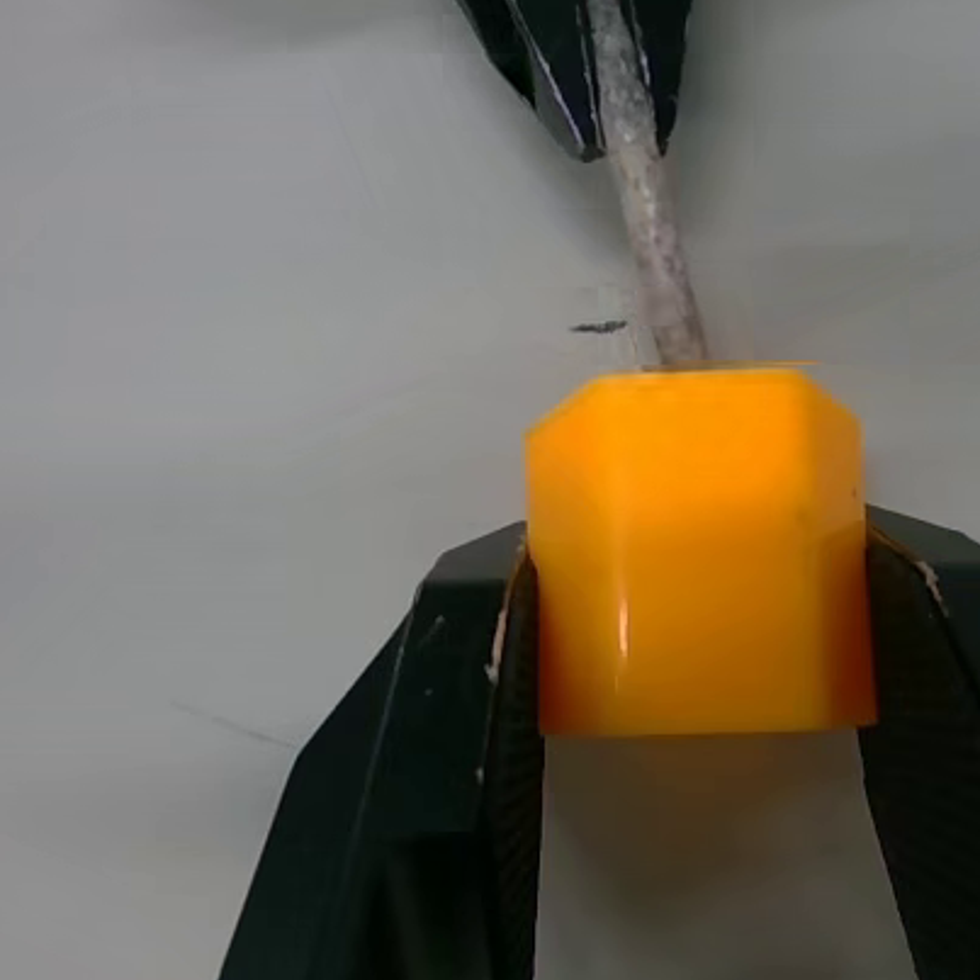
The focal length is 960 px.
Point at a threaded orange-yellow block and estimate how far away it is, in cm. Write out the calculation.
Position in the image: (691, 494)
Opposite edges: (688, 374), (707, 733)
Size in pixels = sqrt((707 - 688)**2 + (733 - 374)**2) = 360 px
Actual size ~ 3.0 cm
Distance = focal length * actual size / size in pixels = 960 * 3.0 / 360 = 8.0 cm
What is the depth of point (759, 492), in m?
0.078
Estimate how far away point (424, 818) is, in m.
0.060
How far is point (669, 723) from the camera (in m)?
0.074
